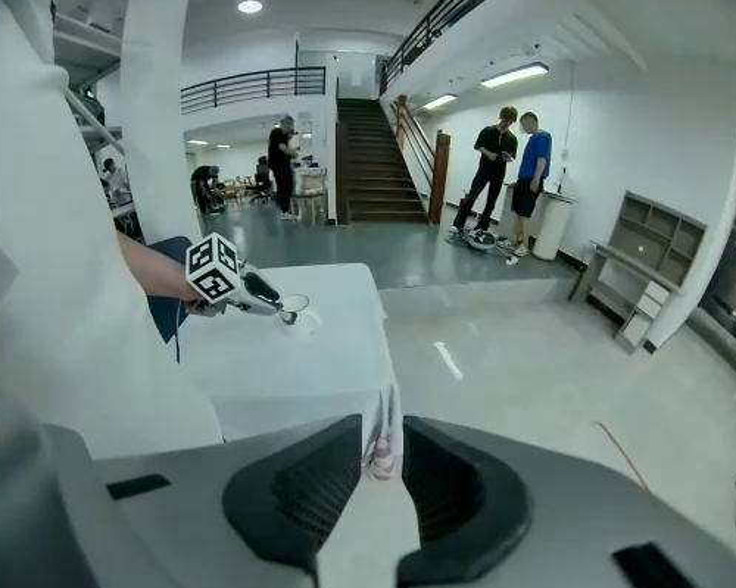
Is the spot at <246, 393> nearer to the point the photo was taken from than the staircase at <359, 159>? Write 1 for yes and 0 for no. -> 1
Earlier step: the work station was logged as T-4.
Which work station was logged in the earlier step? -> The work station was logged as T-4.
The spot at <477, 209> farther than the spot at <317, 194> by? -> Measured from the camera, the spot at <477, 209> sits behind the spot at <317, 194> by 0.80 metres.
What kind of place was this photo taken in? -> A large indoor workspace
Estimate the real-world distance between the spot at <317, 194> and the staircase at <359, 159>. -> Going straight from the spot at <317, 194> to the staircase at <359, 159> covers 1.41 metres.
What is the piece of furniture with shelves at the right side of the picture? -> A grey desk with shelves
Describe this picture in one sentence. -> A gripper's black jaws are in the foreground of a large indoor room, with a white-covered table, another gripper bearing a black-and-white marker cube, and several people in the background.
